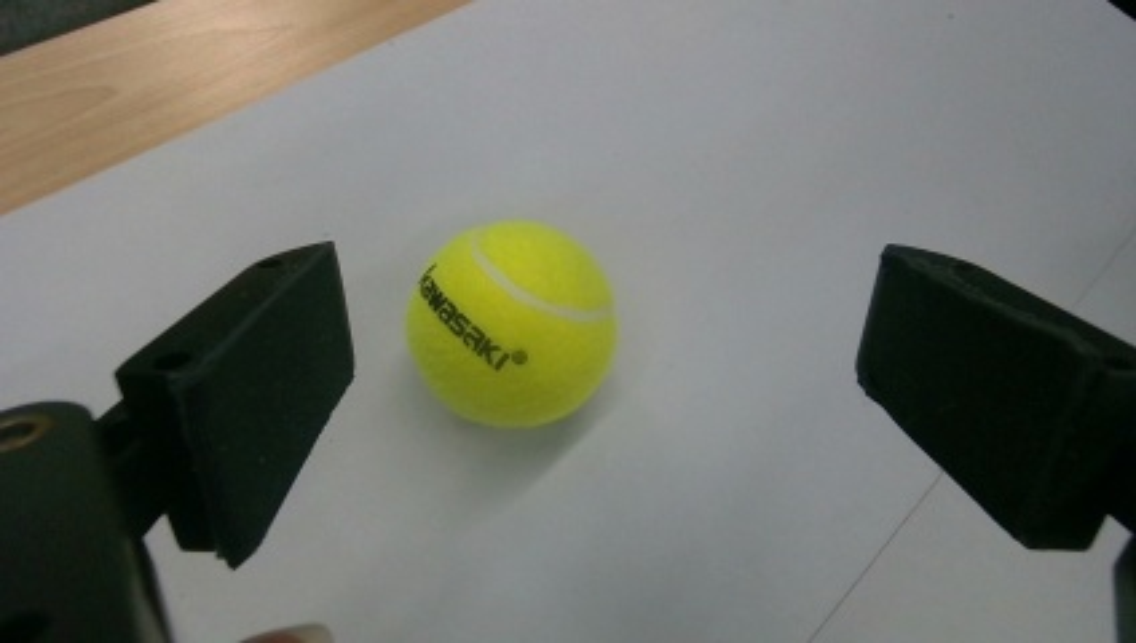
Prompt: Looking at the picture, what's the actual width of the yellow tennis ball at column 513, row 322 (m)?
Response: roughly 0.061 m

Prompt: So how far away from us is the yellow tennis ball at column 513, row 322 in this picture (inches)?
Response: roughly 6.2 in

